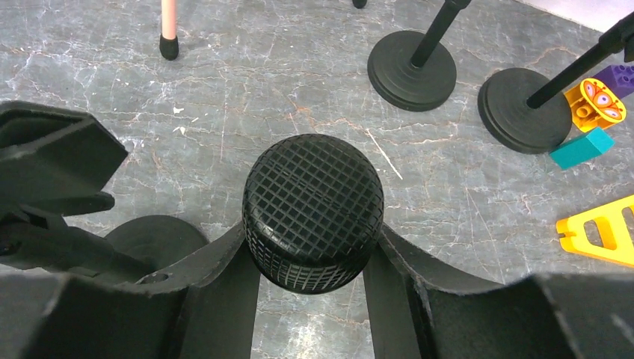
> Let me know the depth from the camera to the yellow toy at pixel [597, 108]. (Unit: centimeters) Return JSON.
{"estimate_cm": 37.7}
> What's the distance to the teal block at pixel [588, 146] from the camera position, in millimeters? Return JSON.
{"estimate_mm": 341}
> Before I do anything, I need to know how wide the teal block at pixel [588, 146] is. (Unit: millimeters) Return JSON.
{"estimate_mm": 28}
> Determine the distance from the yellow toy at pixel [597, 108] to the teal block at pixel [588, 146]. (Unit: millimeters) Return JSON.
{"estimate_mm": 73}
